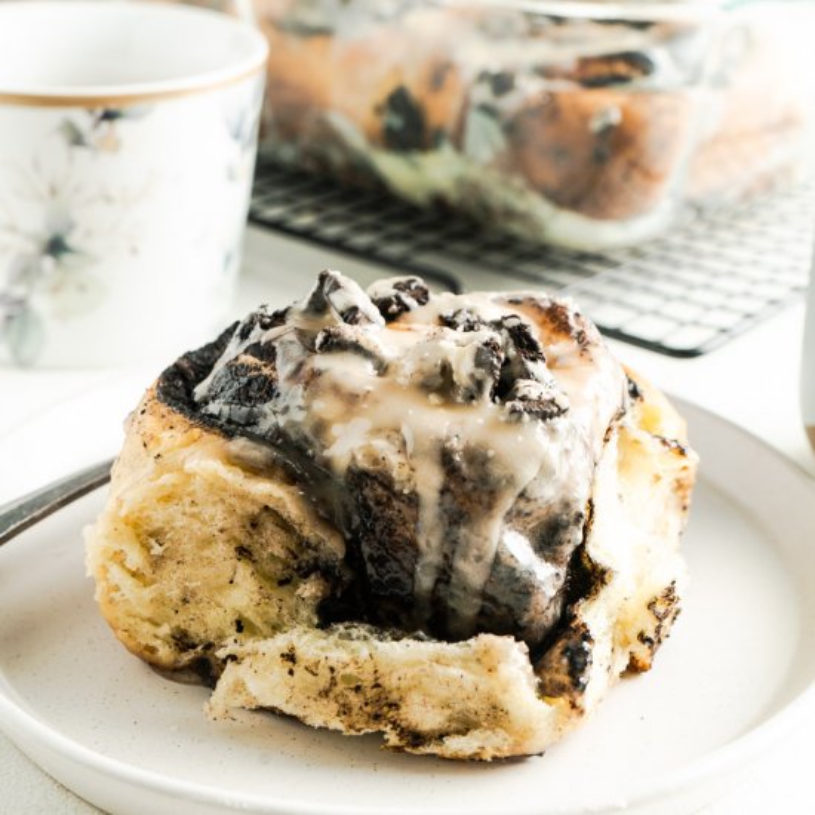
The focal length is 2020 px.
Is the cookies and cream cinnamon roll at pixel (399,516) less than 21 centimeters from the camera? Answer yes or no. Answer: No.
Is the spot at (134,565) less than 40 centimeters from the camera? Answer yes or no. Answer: Yes.
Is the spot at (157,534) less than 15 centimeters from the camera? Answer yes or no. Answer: No.
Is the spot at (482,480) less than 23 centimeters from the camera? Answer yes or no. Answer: No.
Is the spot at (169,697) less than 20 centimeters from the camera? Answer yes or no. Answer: No.
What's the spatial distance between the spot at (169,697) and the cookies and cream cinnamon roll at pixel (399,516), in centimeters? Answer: 4.7 centimeters.
